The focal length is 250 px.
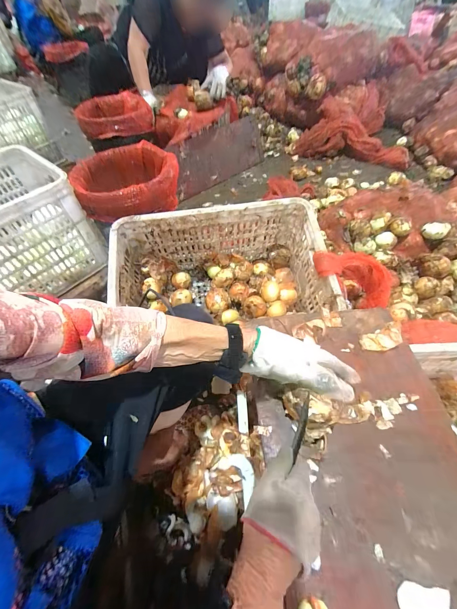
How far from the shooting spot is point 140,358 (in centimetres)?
31.0

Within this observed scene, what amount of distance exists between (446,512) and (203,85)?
163.6cm

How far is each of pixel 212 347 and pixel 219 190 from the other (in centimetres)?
127.4

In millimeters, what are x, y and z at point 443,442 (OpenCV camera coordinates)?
(322, 206, 374)

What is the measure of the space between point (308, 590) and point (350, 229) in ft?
3.140

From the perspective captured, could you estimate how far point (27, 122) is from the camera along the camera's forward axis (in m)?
1.114

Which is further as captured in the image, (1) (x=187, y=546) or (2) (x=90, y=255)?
(2) (x=90, y=255)

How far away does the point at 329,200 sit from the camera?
1149 mm

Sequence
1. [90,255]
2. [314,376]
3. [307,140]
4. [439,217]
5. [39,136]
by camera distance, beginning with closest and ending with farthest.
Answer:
1. [314,376]
2. [90,255]
3. [439,217]
4. [39,136]
5. [307,140]

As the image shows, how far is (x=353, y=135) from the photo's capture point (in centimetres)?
141.1

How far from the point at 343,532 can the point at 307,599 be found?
3.16 inches

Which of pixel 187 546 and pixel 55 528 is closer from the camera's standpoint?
pixel 55 528

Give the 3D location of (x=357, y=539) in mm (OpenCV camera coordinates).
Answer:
(163, 297, 316)

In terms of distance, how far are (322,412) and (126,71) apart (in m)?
2.129

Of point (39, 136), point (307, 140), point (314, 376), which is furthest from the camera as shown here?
point (307, 140)

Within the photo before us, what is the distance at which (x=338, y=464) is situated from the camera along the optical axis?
0.363m

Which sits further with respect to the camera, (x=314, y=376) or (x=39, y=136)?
(x=39, y=136)

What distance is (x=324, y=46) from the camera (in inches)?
59.37

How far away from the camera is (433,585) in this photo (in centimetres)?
28.7

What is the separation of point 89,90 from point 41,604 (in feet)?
9.114

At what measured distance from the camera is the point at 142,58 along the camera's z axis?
1.368m

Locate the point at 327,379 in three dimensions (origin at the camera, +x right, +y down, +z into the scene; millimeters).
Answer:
(130, 99, 330)

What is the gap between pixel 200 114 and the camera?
1286 millimetres
